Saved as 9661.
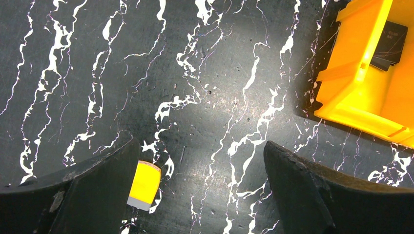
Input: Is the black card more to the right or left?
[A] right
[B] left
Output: [A]
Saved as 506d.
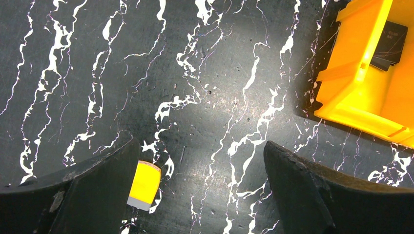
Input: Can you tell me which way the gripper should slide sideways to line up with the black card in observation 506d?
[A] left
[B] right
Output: [B]
